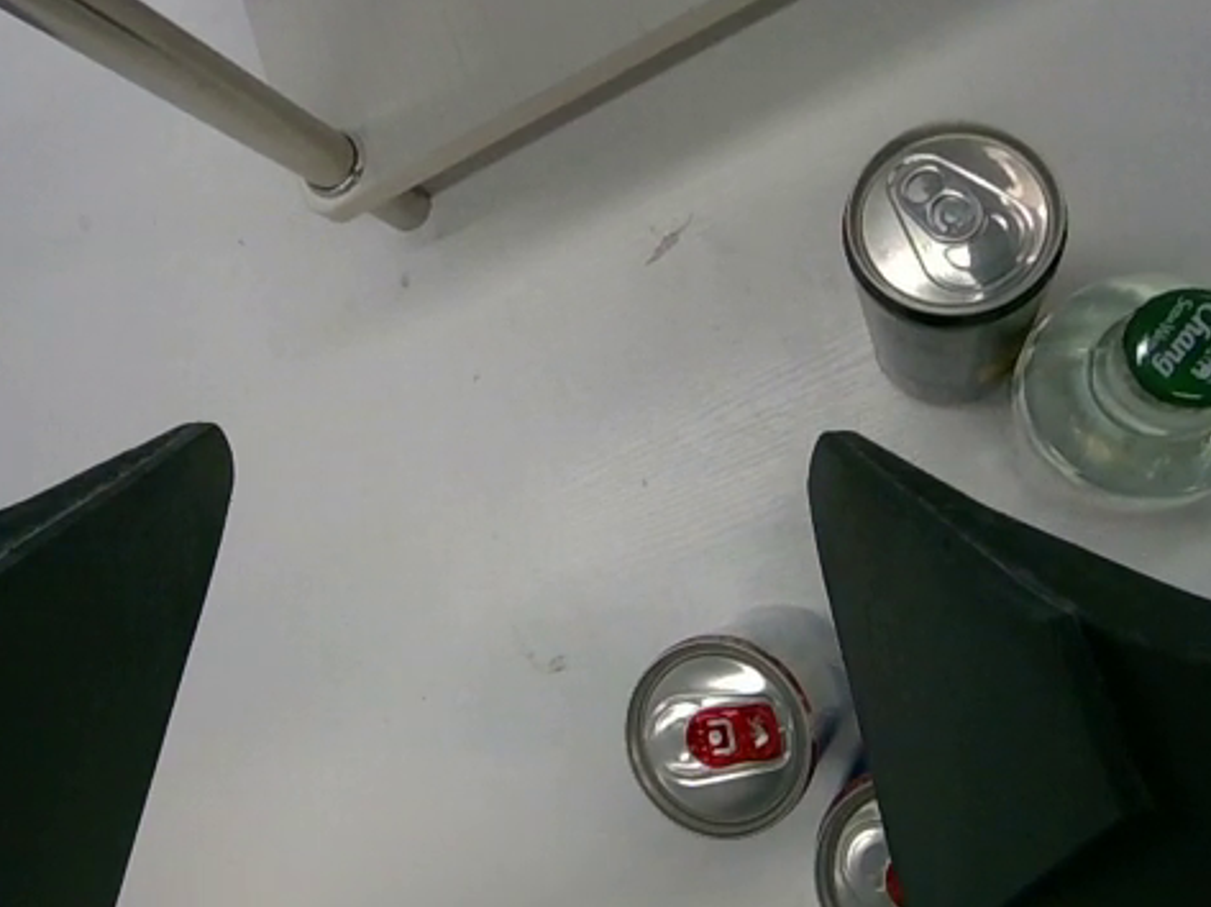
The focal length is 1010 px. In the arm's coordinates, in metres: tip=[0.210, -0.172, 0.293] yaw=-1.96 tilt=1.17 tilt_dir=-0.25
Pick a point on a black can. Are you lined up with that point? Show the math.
Black can: pixel (956, 213)
Going straight down, the gripper lands at: (747, 548)
Offset right in the picture: about 0.076 m
Offset up in the picture: about 0.076 m
Picture right, in the arm's axes = (cos(yaw), sin(yaw)) = (cos(-1.96), sin(-1.96)) = (-0.379, -0.925)
Picture up, in the arm's axes = (-sin(yaw), cos(yaw)) = (0.925, -0.379)
Move = offset right * picture right + offset up * picture up = 0.076 * (-0.379, -0.925) + 0.076 * (0.925, -0.379) = (0.041, -0.099) m
New position = tip + move = (0.210, -0.172) + (0.041, -0.099) = (0.251, -0.271) m
Distance to move = sqrt(0.041^2 + (-0.099)^2) = 0.107 m
Lined up (within 0.02 m)? 0.107 >= 0.02, so no
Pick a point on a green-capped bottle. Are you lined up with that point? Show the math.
Green-capped bottle: pixel (1143, 383)
Going straight down, the gripper lands at: (747, 548)
Offset right in the picture: about 0.109 m
Offset up in the picture: about 0.025 m
Picture right, in the arm's axes = (cos(yaw), sin(yaw)) = (cos(-1.96), sin(-1.96)) = (-0.379, -0.925)
Picture up, in the arm's axes = (-sin(yaw), cos(yaw)) = (0.925, -0.379)
Move = offset right * picture right + offset up * picture up = 0.109 * (-0.379, -0.925) + 0.025 * (0.925, -0.379) = (-0.018, -0.110) m
New position = tip + move = (0.210, -0.172) + (-0.018, -0.110) = (0.192, -0.282) m
Distance to move = sqrt((-0.018)^2 + (-0.110)^2) = 0.111 m
Lined up (within 0.02 m)? 0.111 >= 0.02, so no
